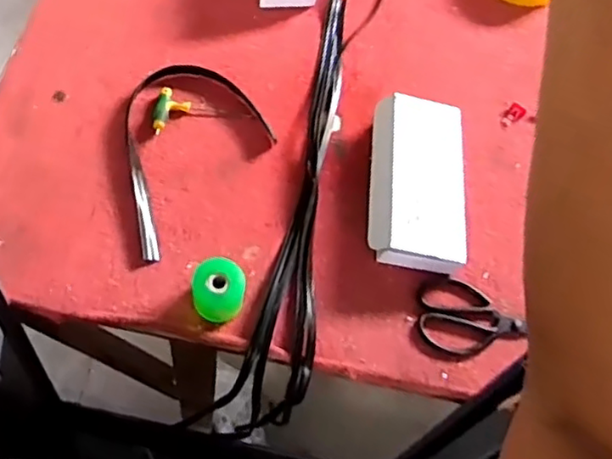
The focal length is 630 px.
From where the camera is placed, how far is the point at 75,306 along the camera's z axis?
2.363 ft

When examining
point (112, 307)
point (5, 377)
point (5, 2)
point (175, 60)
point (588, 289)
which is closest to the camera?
point (588, 289)

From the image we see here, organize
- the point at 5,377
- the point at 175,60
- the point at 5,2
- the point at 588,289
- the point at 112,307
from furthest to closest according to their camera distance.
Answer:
the point at 5,2 → the point at 175,60 → the point at 5,377 → the point at 112,307 → the point at 588,289

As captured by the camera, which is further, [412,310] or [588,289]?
[412,310]

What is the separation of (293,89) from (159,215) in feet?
0.91

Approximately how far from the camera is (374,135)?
0.85 metres

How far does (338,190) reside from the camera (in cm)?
84.2

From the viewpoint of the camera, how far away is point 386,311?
2.600ft

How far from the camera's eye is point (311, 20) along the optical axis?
959 millimetres

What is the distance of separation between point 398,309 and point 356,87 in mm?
323

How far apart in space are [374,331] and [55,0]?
2.128ft

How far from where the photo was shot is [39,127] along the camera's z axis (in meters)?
0.82

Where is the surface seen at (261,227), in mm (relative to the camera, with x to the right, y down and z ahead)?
(-58, -3, 801)

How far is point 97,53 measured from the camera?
2.836ft

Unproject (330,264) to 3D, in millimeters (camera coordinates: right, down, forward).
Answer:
(27, 40, 794)

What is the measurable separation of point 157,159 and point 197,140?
62 mm

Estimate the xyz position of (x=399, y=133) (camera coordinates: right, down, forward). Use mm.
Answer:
(117, -125, 824)

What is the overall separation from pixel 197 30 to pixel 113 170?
276 millimetres

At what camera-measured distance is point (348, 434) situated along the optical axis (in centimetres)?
144.2

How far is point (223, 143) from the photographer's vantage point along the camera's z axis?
84.6 cm

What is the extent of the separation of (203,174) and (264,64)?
21.2 centimetres

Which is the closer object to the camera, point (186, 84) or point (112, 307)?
point (112, 307)
